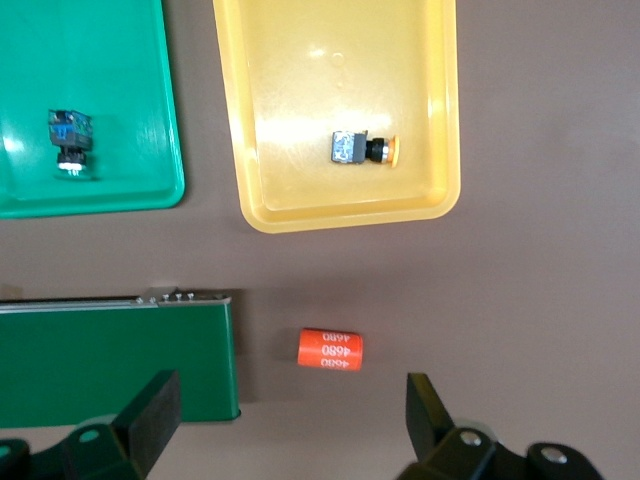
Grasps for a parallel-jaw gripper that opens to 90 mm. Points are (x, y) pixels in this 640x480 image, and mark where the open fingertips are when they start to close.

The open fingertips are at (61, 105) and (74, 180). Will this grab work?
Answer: Yes

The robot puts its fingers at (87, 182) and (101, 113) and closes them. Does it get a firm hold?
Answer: No

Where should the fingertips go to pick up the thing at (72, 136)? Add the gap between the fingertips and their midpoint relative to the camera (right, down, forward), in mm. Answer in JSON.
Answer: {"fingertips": [[72, 175], [93, 111]], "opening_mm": 83, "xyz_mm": [-290, -118, 464]}

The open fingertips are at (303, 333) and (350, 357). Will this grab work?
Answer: No

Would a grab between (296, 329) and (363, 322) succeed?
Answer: No

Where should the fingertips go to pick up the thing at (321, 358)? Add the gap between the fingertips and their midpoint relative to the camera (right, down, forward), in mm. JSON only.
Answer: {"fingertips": [[325, 370], [335, 319]], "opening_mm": 75, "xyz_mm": [10, 139, 518]}

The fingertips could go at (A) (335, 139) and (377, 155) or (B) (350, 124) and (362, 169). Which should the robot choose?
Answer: B

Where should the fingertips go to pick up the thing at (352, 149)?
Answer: [[361, 172], [366, 122]]

